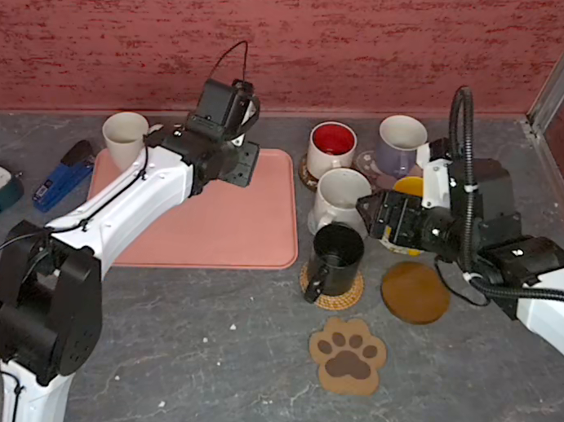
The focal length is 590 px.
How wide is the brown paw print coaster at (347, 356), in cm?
11.9
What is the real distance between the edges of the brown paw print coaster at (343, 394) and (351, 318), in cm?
11.8
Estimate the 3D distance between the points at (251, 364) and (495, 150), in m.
0.662
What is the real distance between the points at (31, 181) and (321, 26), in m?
0.619
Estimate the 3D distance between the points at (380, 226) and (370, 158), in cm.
41.0
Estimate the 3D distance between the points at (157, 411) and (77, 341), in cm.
37.5
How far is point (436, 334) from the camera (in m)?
0.944
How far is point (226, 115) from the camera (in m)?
0.745
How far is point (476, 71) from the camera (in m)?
1.179
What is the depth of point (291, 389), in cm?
88.4
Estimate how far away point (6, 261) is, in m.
0.543
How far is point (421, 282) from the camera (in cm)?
99.7
